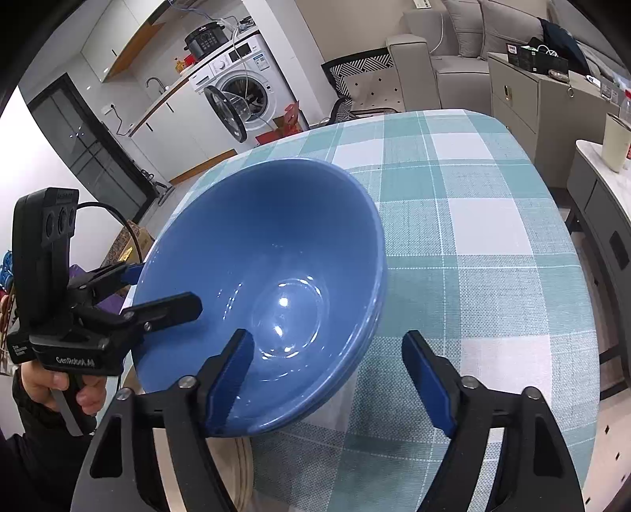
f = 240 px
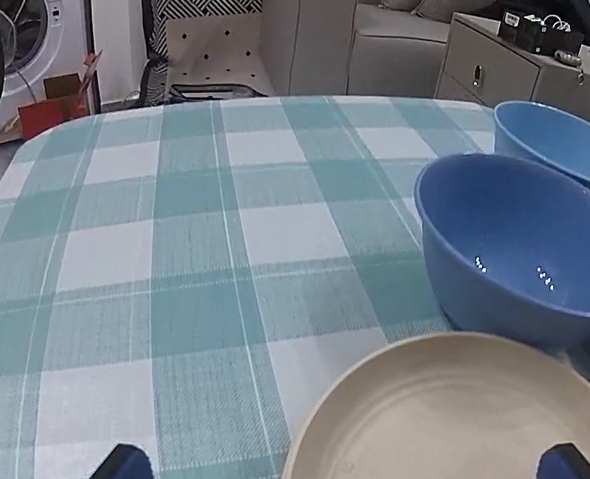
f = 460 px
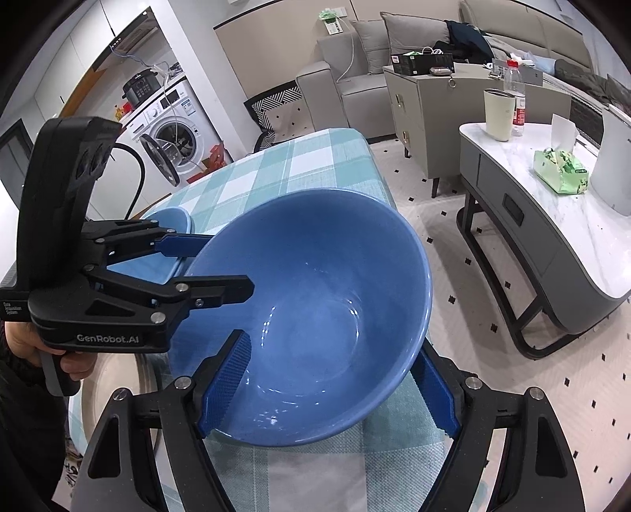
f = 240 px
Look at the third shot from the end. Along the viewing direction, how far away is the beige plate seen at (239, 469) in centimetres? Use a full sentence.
The z-distance from the camera to the beige plate seen at (239, 469) is 12.6 cm.
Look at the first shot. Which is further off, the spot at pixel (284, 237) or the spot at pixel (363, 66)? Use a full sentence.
Ranking the spot at pixel (284, 237) and the spot at pixel (363, 66) by depth, the farther comes out as the spot at pixel (363, 66).
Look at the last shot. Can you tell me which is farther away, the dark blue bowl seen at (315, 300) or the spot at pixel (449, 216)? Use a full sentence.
Checking the dark blue bowl seen at (315, 300) against the spot at pixel (449, 216), the farther from the camera turns out to be the spot at pixel (449, 216).
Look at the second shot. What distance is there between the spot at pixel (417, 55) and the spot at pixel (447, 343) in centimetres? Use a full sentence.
The spot at pixel (417, 55) and the spot at pixel (447, 343) sit about 138.9 cm from each other.
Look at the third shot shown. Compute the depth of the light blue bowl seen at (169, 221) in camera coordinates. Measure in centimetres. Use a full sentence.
Relative to the camera, the light blue bowl seen at (169, 221) sits at a depth of 24.3 cm.
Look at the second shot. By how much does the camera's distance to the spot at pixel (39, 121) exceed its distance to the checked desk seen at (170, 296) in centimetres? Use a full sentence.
Depth-wise, the spot at pixel (39, 121) exceeds the checked desk seen at (170, 296) by 89.6 cm.
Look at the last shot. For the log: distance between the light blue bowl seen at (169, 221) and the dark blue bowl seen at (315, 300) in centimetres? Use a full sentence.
The segment joining the light blue bowl seen at (169, 221) and the dark blue bowl seen at (315, 300) has a length of 20.6 cm.
